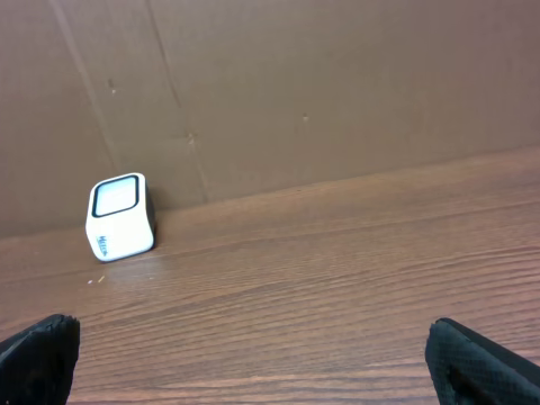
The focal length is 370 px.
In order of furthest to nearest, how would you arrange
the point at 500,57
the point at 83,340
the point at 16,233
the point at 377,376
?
1. the point at 16,233
2. the point at 500,57
3. the point at 83,340
4. the point at 377,376

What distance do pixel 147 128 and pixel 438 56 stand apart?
0.459m

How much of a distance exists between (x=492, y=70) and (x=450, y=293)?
0.370 m

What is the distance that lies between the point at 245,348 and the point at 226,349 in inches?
0.73

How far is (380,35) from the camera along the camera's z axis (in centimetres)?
52.4

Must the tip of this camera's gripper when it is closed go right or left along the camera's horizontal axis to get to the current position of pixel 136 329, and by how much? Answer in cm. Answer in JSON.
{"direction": "left", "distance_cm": 13.9}

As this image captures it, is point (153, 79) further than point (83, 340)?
Yes

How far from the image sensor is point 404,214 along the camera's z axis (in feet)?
1.587

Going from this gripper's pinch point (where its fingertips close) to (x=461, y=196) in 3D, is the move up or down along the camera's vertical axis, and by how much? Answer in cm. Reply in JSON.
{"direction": "up", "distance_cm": 4.3}

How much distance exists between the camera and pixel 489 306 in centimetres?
32.3

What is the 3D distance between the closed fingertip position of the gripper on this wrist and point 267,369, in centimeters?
23.9

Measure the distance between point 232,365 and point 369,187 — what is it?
358mm

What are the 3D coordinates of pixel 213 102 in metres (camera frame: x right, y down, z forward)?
(-0.091, -0.158, 0.575)

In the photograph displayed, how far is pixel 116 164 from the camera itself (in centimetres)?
63.1

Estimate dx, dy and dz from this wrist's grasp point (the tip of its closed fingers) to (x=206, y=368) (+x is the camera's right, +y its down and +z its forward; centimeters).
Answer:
(-5.2, 11.3, 22.6)

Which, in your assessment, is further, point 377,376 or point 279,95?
point 279,95

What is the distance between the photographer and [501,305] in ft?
1.057

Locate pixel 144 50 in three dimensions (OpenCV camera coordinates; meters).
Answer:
(-0.191, -0.232, 0.543)

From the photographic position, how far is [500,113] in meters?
0.565

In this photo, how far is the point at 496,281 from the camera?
0.347 meters

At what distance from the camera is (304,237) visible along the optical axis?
0.481 meters

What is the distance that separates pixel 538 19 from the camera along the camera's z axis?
1.668ft

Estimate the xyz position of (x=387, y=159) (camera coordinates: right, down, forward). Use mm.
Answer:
(191, -71, 605)

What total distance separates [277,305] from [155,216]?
35.0cm

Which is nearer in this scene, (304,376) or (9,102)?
(304,376)

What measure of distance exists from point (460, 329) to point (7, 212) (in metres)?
0.820

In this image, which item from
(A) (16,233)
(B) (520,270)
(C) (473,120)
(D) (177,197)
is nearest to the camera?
(B) (520,270)
